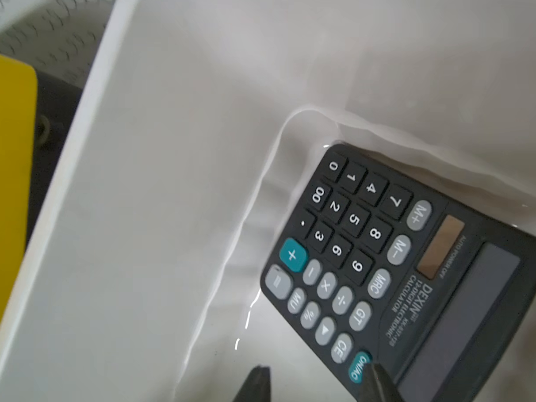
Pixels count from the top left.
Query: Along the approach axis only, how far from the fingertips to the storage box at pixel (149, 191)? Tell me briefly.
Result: Around 0.061 m to go.
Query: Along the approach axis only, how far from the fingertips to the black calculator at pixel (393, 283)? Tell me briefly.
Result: Around 0.063 m to go.
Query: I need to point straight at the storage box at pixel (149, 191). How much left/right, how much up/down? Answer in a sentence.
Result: Move 0.075 m left and 0.035 m up to align with the storage box at pixel (149, 191).
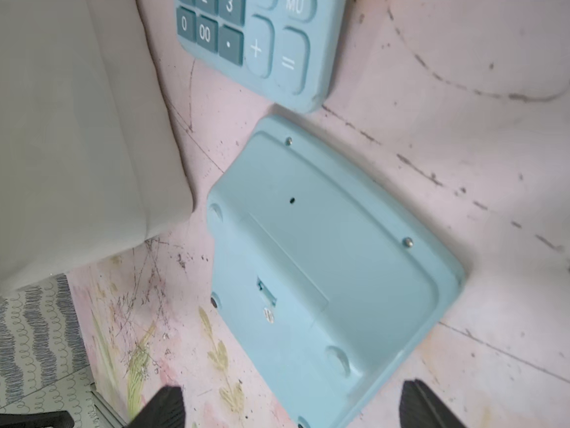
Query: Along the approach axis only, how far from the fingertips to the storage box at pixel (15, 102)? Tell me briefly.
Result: Around 0.109 m to go.
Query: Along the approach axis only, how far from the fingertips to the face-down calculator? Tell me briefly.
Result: Around 0.052 m to go.
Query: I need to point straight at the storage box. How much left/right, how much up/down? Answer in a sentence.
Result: Move 0.139 m left and 0.060 m up to align with the storage box.
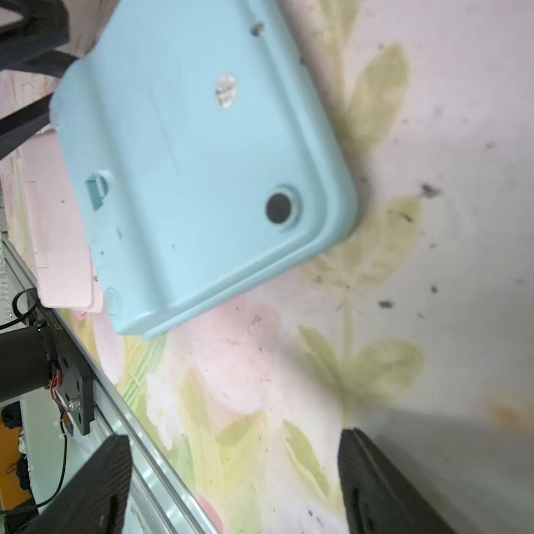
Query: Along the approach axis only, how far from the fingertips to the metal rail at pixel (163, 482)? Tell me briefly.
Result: Around 0.070 m to go.
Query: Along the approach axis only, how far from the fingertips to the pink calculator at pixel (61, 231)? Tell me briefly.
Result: Around 0.143 m to go.
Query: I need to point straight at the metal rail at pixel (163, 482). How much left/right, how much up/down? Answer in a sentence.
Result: Move 0.046 m left and 0.130 m down to align with the metal rail at pixel (163, 482).
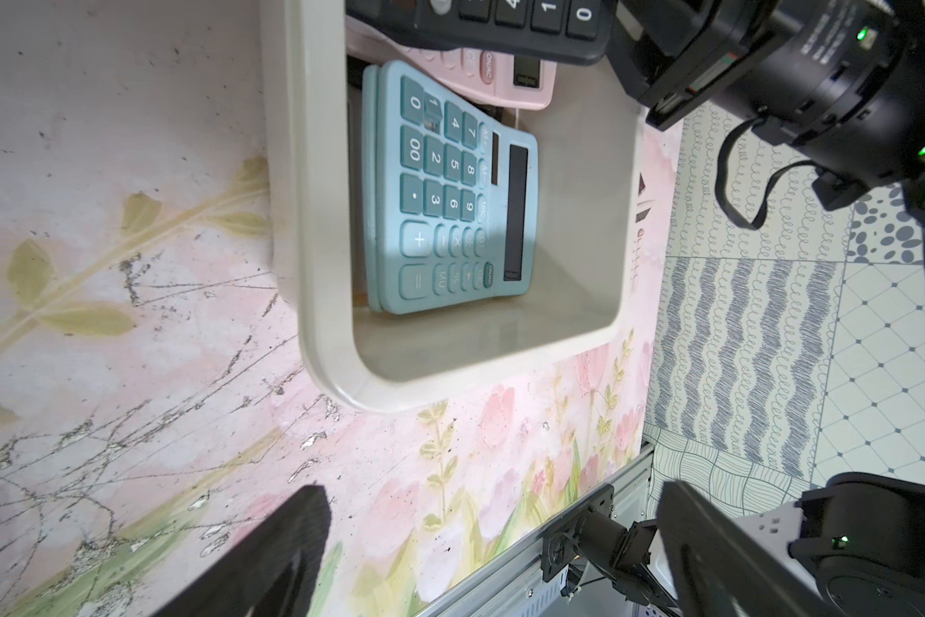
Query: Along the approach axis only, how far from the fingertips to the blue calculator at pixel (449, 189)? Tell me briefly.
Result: Around 0.154 m to go.
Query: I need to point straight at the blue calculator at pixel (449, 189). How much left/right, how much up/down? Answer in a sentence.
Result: Move 0.026 m left and 0.051 m up to align with the blue calculator at pixel (449, 189).
